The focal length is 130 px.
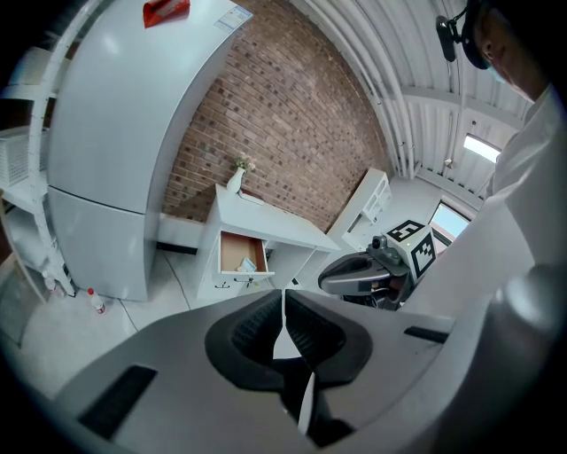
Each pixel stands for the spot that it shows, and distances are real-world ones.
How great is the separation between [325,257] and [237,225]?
1.148m

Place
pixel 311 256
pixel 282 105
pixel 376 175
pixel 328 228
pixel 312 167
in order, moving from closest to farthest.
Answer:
pixel 282 105
pixel 312 167
pixel 311 256
pixel 376 175
pixel 328 228

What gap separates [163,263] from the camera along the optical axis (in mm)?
947

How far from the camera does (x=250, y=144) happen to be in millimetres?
1024

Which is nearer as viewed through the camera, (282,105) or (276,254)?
(282,105)

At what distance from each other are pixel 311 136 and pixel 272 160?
49.8 centimetres

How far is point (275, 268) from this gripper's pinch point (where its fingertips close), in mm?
1554

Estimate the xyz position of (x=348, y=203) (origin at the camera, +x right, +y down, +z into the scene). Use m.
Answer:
(1.065, -0.371, 2.074)

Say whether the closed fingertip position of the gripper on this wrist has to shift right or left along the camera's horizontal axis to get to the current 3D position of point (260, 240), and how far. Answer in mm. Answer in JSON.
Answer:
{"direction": "left", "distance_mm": 178}

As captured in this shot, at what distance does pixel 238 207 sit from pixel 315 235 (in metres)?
0.866

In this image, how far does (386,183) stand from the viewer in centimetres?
186.6

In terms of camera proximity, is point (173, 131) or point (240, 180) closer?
point (173, 131)

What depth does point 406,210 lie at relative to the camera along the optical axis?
2269 mm

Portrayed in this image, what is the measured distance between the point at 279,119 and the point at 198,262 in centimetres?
142.9

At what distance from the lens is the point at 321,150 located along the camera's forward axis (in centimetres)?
137.5

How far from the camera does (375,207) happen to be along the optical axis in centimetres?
215.6

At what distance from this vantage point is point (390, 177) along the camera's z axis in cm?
256.3

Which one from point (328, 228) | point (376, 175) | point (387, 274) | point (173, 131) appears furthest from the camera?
point (328, 228)

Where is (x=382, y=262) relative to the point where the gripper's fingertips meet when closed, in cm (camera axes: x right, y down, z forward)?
(15.6, 0.7, 8.1)

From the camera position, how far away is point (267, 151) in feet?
3.700

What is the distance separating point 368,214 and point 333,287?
235.4cm

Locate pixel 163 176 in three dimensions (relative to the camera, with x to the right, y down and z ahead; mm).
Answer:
(-698, -290, 594)

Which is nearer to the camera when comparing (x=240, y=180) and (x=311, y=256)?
(x=240, y=180)

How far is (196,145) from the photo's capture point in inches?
32.58

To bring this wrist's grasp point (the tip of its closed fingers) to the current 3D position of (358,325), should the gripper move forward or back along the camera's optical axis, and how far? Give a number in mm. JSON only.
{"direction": "back", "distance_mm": 63}

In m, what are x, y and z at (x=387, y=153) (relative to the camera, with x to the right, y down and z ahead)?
(2.011, -1.404, 2.039)

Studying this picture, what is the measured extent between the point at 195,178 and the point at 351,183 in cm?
208.1
